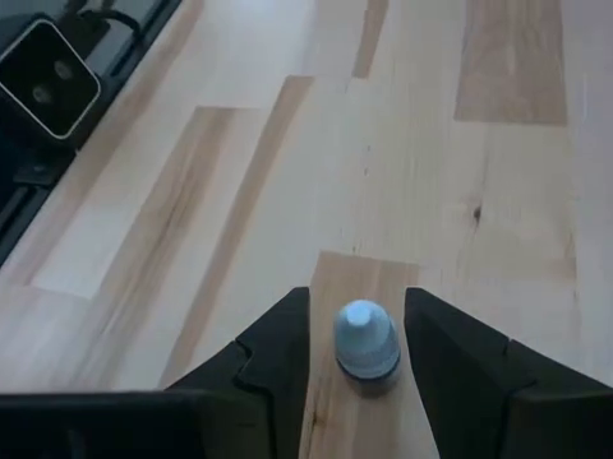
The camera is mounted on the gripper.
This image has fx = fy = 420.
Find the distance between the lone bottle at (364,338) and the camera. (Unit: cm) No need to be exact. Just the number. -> 10
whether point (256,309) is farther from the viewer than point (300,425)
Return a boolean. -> true
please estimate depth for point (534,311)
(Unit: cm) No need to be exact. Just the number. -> 14
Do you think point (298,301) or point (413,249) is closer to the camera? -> point (298,301)
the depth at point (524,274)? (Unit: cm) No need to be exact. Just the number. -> 14
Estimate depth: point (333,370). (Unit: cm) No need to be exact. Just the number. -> 14
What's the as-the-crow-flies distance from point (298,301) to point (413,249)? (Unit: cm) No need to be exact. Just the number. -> 7
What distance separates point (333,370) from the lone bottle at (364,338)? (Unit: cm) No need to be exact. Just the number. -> 4
